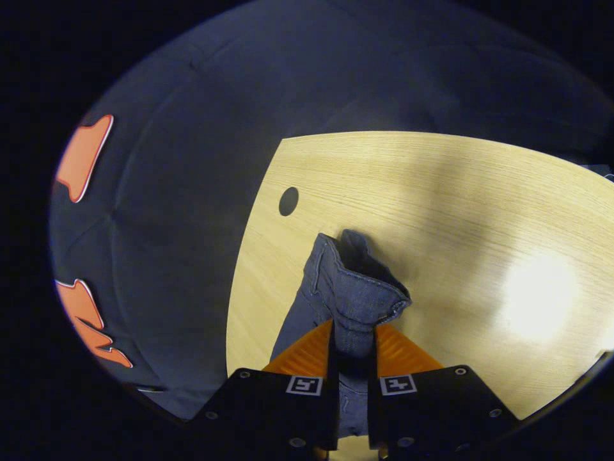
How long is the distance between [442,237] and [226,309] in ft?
1.78

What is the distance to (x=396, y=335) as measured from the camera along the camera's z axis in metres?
0.10

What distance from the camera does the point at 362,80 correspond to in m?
0.35

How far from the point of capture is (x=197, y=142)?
0.32 meters

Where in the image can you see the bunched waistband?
(357,288)

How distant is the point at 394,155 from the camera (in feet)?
0.72

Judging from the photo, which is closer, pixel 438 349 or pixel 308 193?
pixel 438 349

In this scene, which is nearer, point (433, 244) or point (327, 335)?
point (327, 335)

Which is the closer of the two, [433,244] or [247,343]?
[433,244]

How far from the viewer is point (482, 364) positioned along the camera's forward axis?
0.09 meters

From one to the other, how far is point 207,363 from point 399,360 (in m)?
0.70

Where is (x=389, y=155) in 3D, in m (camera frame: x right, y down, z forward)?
(0.098, -0.108, 0.226)

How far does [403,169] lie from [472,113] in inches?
20.18

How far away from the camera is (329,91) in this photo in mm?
378

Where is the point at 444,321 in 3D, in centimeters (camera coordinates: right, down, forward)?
(11.9, 9.4, 13.7)

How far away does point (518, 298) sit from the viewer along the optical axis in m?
0.09

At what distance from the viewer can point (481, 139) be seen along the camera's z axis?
13.8 cm

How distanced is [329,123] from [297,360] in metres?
0.53
